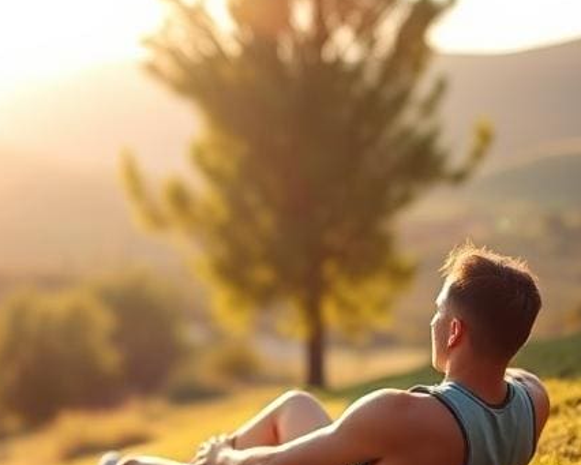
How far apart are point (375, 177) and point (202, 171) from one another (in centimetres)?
341

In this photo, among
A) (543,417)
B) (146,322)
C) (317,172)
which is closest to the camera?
(543,417)

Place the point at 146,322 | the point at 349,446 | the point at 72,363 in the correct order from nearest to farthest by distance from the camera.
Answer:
the point at 349,446
the point at 72,363
the point at 146,322

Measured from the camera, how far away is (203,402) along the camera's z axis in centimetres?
2737

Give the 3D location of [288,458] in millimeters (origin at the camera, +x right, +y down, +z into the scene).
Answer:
(-14, 934, 3266)

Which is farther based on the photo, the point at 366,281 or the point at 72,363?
the point at 72,363

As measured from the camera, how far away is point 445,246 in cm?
7378

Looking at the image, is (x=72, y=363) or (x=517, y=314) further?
(x=72, y=363)

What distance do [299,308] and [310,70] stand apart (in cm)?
481

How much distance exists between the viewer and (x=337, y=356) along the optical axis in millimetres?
49242

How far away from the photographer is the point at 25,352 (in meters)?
36.2

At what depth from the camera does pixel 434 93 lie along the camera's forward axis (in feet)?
52.0

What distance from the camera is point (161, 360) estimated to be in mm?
45950

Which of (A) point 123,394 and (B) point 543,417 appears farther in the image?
(A) point 123,394

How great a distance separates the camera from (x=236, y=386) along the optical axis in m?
36.3

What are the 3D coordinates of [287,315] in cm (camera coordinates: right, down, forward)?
(-10, 177, 1690)

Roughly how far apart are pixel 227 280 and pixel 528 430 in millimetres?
12901

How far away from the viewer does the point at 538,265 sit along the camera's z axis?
6292 centimetres

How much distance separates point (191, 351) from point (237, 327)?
32.1 metres

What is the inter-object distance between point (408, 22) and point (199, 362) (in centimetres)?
3103

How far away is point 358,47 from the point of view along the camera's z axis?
15695 mm

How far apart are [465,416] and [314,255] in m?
12.6

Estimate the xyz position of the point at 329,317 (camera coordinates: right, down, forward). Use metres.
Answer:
(0.80, 1.82, 17.16)
